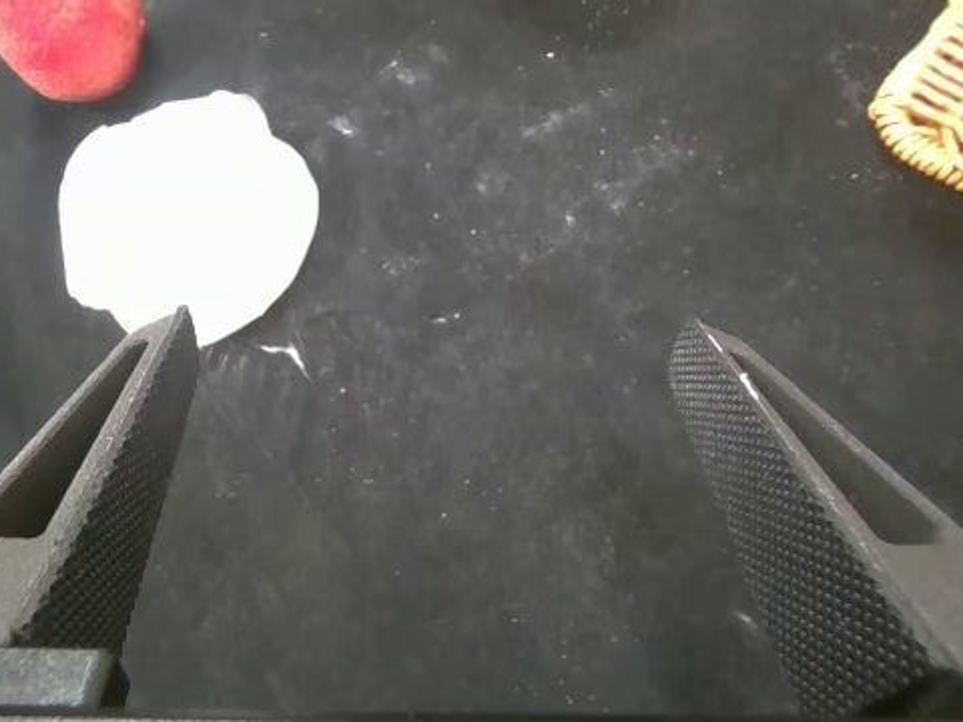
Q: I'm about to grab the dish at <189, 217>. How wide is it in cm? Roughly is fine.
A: 11 cm
